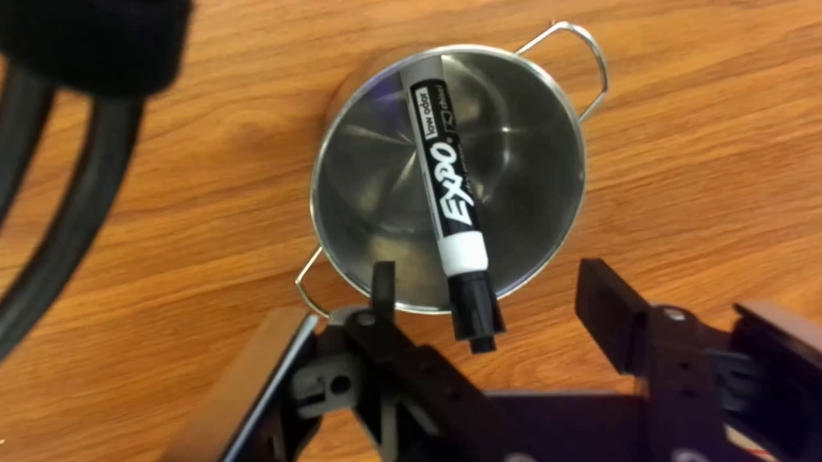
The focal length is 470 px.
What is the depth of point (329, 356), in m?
0.113
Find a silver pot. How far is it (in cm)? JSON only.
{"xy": [521, 132], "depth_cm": 19.4}
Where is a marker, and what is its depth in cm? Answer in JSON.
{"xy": [452, 203], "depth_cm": 16.2}
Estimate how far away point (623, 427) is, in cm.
8.6
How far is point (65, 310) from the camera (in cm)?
23.3
